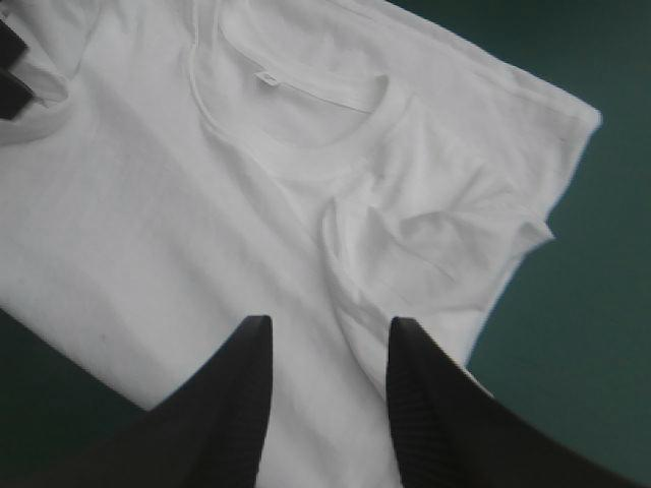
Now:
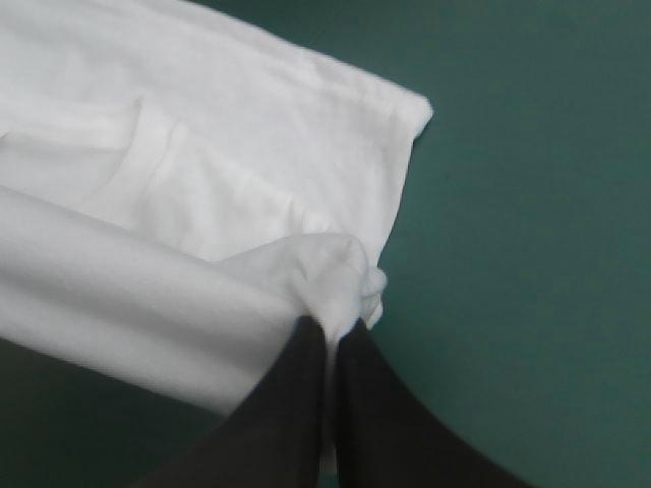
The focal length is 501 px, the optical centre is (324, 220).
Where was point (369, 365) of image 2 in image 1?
on the gripper
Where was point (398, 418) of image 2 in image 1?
on the gripper
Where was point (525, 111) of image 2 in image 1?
out of view
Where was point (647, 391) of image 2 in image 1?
out of view
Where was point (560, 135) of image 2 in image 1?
out of view
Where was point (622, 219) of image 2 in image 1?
out of view
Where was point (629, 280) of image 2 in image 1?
out of view
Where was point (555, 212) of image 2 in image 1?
out of view
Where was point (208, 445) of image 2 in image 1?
on the gripper
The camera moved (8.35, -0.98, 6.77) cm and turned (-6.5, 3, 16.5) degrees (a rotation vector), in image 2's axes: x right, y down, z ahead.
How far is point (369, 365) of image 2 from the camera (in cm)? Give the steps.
Match in image 1: it moves with the camera, so can't triangulate
Depth by eye ≈ 9.4 cm
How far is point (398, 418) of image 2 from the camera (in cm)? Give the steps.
Match in image 1: it moves with the camera, so can't triangulate
Depth by eye ≈ 7.7 cm
